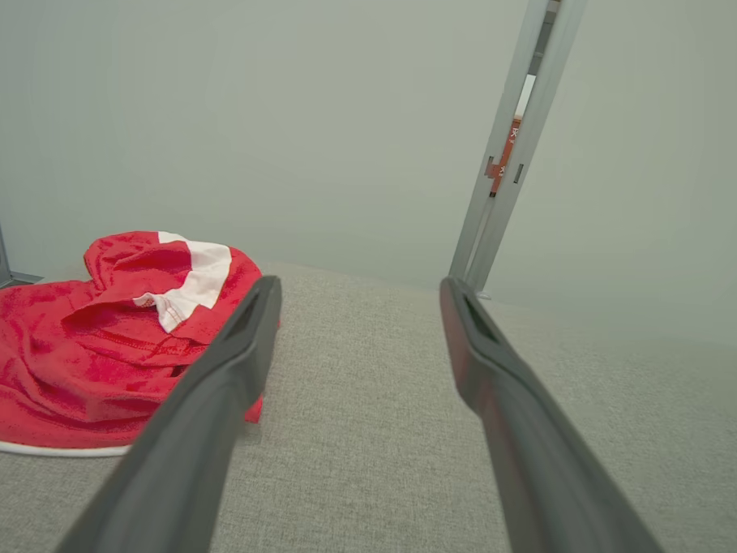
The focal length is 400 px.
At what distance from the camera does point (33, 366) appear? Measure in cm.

roughly 23.7cm

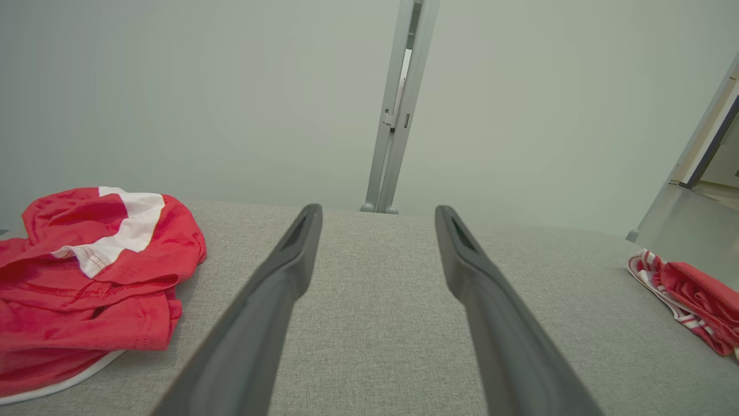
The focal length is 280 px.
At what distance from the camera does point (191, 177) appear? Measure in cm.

roughly 70.1cm

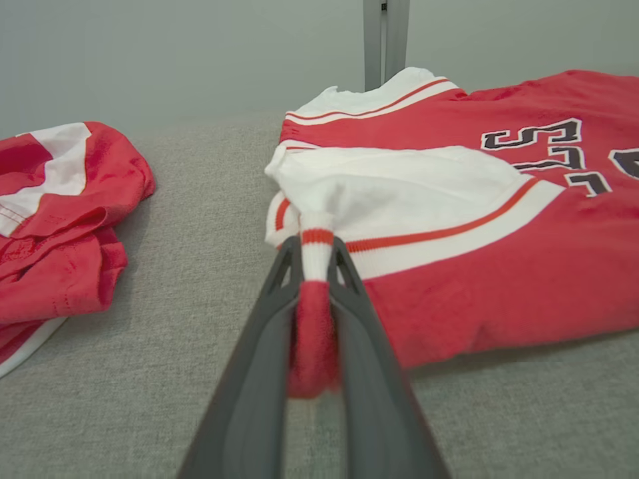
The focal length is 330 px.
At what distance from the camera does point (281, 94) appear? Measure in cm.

roughly 63.2cm

